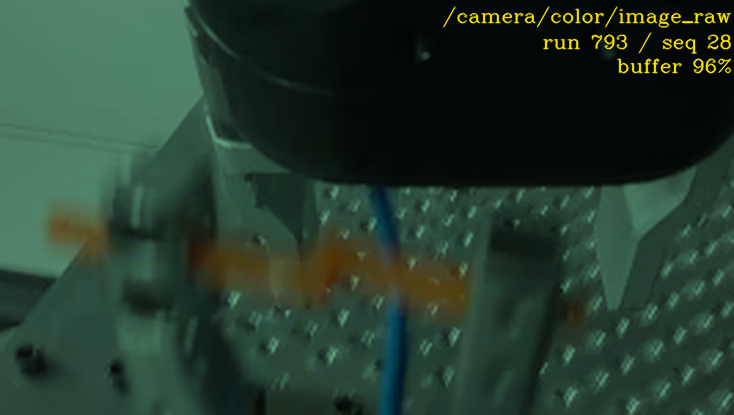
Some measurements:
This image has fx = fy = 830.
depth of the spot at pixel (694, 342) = 30cm
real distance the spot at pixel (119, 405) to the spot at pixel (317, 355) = 6cm
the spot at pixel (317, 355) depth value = 28cm
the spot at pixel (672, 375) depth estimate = 28cm
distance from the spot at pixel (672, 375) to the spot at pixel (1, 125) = 162cm
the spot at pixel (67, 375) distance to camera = 27cm
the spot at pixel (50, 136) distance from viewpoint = 167cm
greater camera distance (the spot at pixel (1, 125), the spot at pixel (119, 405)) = the spot at pixel (1, 125)
